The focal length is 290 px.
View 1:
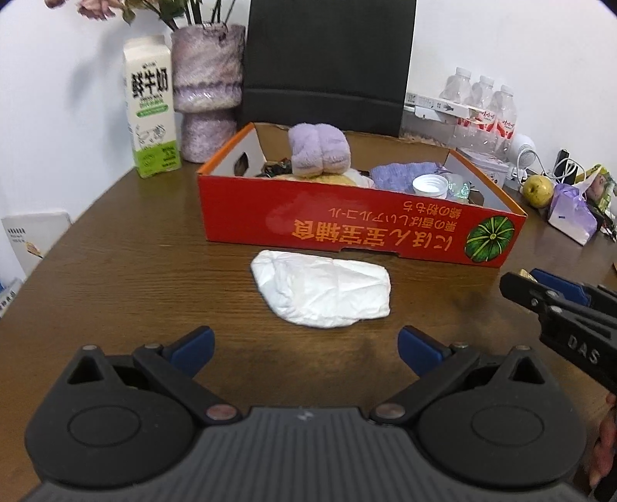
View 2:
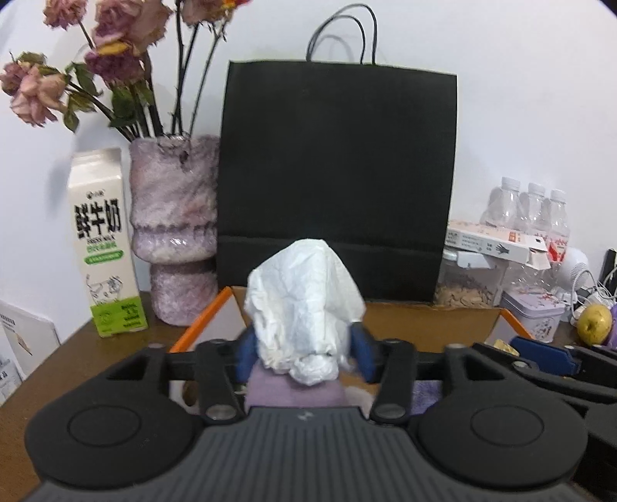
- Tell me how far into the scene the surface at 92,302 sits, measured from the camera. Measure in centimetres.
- Around 28.1 cm
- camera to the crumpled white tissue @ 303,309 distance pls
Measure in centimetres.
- Around 12.2 cm
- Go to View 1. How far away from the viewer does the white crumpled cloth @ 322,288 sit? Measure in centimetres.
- Around 21.7 cm
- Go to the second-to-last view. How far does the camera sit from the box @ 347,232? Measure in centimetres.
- Around 25.5 cm
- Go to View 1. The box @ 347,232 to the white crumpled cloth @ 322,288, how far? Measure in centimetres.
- Around 6.5 cm
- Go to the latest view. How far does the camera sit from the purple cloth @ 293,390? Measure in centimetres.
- Around 10.7 cm
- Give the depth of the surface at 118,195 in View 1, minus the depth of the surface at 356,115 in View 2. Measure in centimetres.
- 9.0 cm
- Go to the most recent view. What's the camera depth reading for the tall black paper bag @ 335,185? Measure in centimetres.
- Around 28.6 cm
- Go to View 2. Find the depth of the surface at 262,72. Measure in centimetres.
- Around 25.6 cm
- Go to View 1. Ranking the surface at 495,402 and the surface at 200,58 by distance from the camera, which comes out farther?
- The surface at 200,58
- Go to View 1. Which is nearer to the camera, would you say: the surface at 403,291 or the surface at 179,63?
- The surface at 403,291
